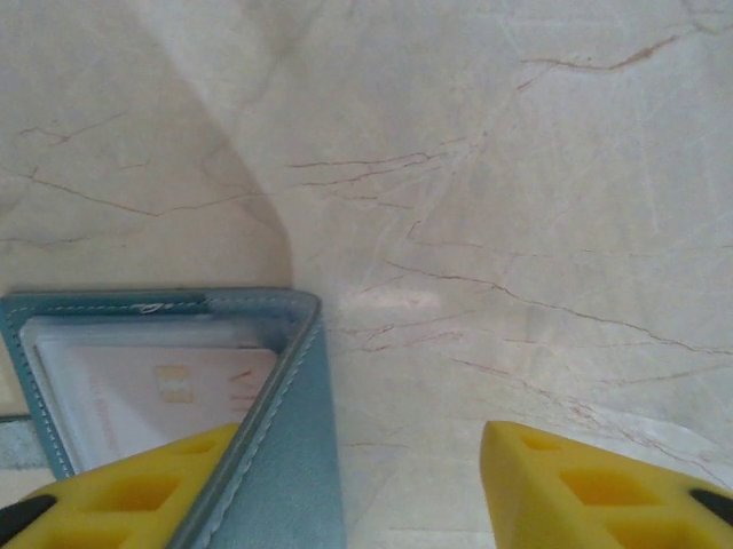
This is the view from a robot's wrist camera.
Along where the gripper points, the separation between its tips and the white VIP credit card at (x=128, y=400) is 3.3cm.
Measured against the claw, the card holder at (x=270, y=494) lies left.
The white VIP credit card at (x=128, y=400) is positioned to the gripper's left.
